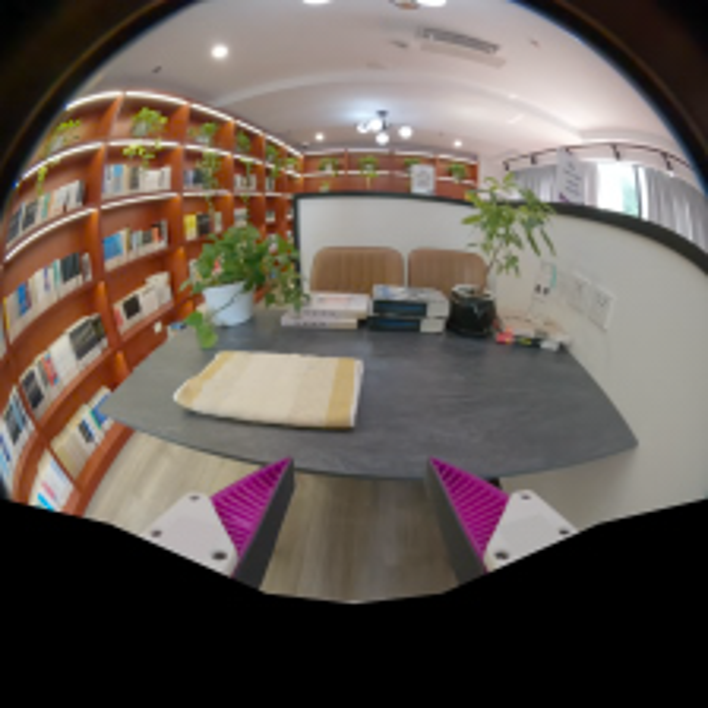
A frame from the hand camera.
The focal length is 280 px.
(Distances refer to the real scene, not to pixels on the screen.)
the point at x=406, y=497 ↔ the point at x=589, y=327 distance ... 98.0 cm
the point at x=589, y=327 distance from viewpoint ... 54.0 cm
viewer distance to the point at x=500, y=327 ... 68.9 cm
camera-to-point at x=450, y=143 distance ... 333.0 cm
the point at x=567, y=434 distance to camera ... 37.2 cm
